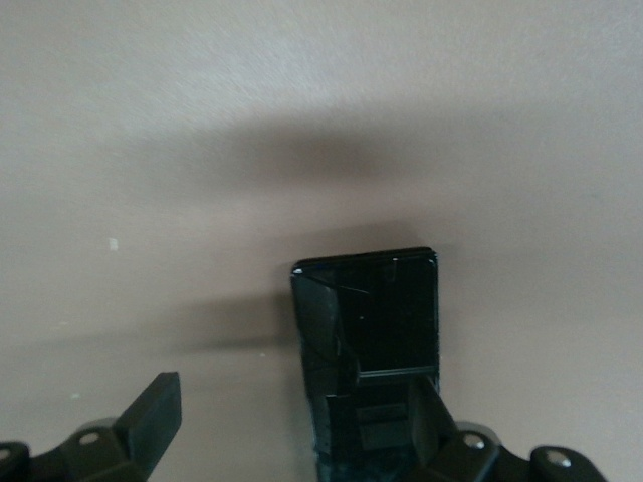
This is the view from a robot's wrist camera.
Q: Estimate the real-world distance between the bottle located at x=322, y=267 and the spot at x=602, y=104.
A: This photo doesn't show any bottle.
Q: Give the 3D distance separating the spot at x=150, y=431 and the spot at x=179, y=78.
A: 13.7 centimeters
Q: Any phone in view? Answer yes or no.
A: yes
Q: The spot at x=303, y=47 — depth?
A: 16.3 centimeters
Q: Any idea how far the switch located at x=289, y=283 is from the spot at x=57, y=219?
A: This image doesn't seem to have a switch in it.
